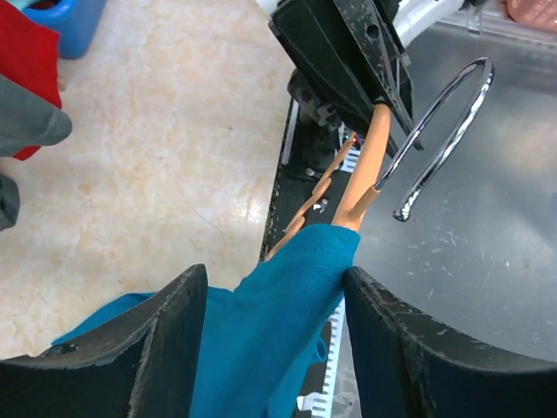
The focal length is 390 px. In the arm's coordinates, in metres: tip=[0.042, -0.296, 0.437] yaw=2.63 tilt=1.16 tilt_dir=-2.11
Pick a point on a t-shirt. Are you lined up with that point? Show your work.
T-shirt: at (249, 356)
Spot straight below the gripper: (276, 277)
Offset right in the picture ~ -0.010 m
Offset up in the picture ~ -0.029 m
Picture right, in the arm's axes = (cos(yaw), sin(yaw)) = (cos(2.63), sin(2.63)) = (-0.872, 0.490)
Picture up, in the arm's axes = (-sin(yaw), cos(yaw)) = (-0.490, -0.872)
Move = offset right * picture right + offset up * picture up = -0.010 * (-0.872, 0.490) + (-0.029) * (-0.490, -0.872) = (0.023, 0.020) m
New position = tip + move = (0.042, -0.296) + (0.023, 0.020) = (0.065, -0.276) m
Length of the move = sqrt(0.023**2 + 0.020**2) = 0.030 m
Lined up (within 0.02 m)? 0.030 >= 0.02, so no
